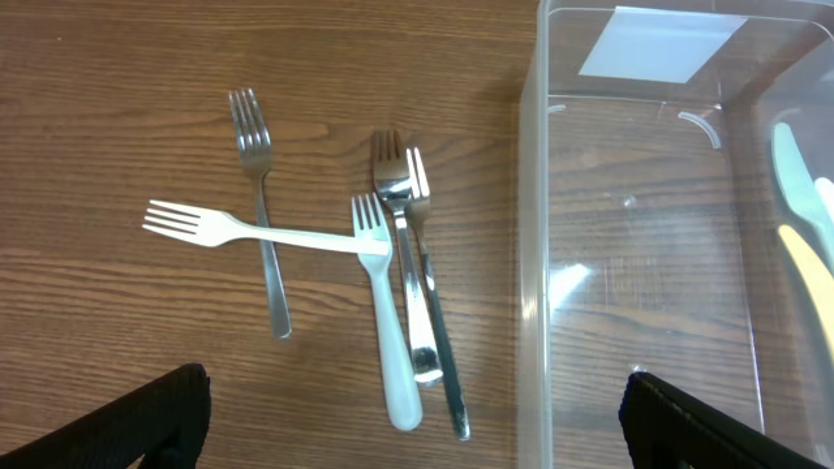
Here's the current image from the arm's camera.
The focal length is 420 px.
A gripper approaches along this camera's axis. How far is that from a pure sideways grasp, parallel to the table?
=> approximately 76 degrees
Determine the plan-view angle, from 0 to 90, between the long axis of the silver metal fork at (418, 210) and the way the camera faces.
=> approximately 8 degrees
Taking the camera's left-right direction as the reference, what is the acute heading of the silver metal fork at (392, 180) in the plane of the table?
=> approximately 78 degrees
